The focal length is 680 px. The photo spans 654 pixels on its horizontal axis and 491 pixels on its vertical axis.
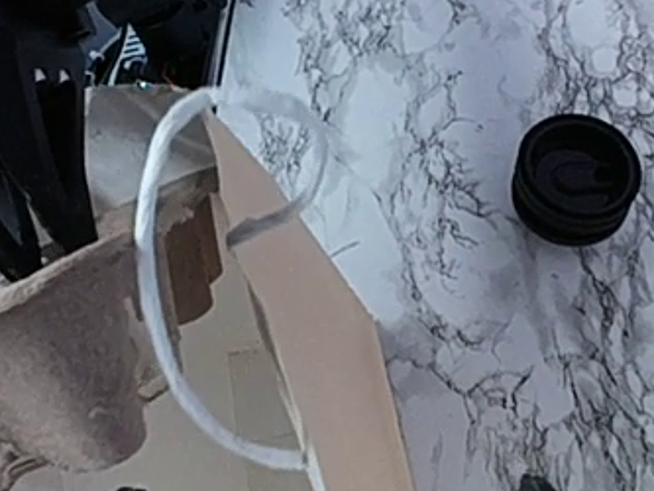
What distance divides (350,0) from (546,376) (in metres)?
0.413

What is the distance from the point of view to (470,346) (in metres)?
0.459

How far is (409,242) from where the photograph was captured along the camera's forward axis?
0.508 m

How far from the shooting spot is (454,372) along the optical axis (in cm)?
45.3

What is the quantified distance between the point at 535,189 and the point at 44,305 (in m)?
0.383

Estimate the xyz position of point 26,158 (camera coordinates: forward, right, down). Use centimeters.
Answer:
(18.1, -8.6, -2.4)

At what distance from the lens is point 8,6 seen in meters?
0.175

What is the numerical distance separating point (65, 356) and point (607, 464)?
0.380m

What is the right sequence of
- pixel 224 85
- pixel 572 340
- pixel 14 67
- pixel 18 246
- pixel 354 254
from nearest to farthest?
pixel 14 67 → pixel 18 246 → pixel 572 340 → pixel 354 254 → pixel 224 85

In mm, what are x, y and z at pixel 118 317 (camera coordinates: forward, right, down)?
(132, -42, 15)

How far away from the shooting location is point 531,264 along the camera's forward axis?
476 millimetres

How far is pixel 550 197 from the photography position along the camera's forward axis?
438mm

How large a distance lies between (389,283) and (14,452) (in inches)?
14.84

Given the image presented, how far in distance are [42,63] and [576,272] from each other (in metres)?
0.392

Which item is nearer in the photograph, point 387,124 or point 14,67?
point 14,67

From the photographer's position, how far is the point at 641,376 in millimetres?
420

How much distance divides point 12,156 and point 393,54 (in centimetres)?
47.2

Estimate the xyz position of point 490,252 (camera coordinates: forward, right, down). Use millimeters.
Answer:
(489, 119, 6)

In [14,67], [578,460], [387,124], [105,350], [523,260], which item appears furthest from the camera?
[387,124]

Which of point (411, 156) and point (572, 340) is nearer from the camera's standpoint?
point (572, 340)

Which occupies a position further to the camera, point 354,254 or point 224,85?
point 224,85

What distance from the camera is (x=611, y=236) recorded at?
471 mm

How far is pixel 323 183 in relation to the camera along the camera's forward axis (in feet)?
1.776
